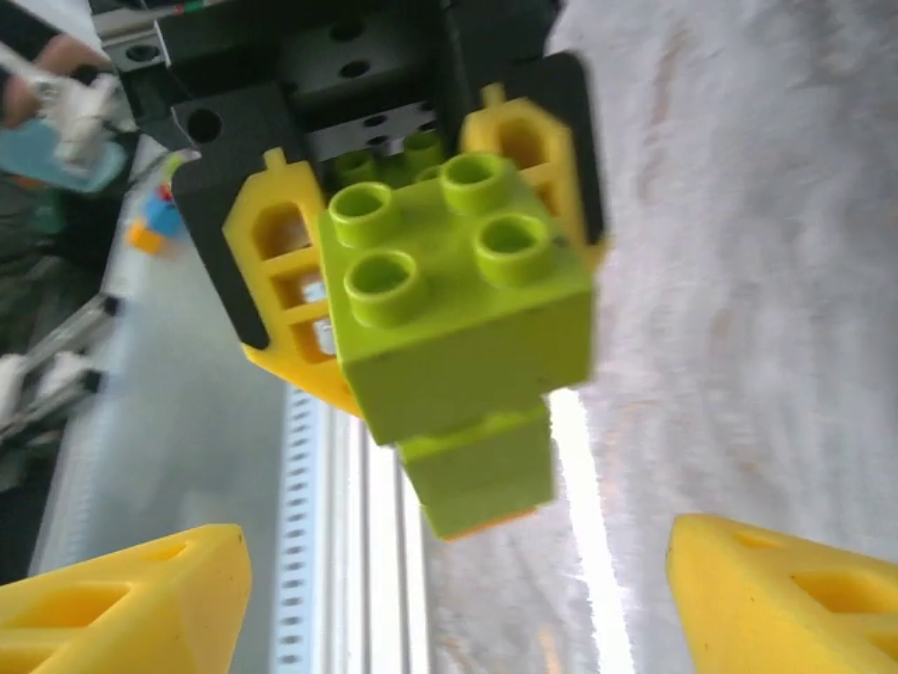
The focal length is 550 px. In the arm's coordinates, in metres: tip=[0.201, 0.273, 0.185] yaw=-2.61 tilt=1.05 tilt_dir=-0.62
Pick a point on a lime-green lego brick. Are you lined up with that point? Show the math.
Lime-green lego brick: pixel (459, 291)
Where the gripper would land if lowered straight down: (711, 579)
Error right in the picture ≈ 0.024 m (as if seen from straight overhead; perspective puts the point's pixel left of the landing spot)
Error up in the picture ≈ 0.027 m
Picture right, in the arm's axes = (cos(yaw), sin(yaw)) = (cos(-2.61), sin(-2.61)) = (-0.862, -0.507)
Picture up, in the arm's axes = (-sin(yaw), cos(yaw)) = (0.507, -0.862)
Move = error right × picture right + error up × picture up = 0.024 × (-0.862, -0.507) + 0.027 × (0.507, -0.862) = (-0.007, -0.035) m
New position = tip + move = (0.201, 0.273) + (-0.007, -0.035) = (0.194, 0.238) m
Distance to move = √((-0.007)² + (-0.035)²) = 0.036 m
Lined up (within 0.02 m)? 0.036 ≥ 0.02, so no
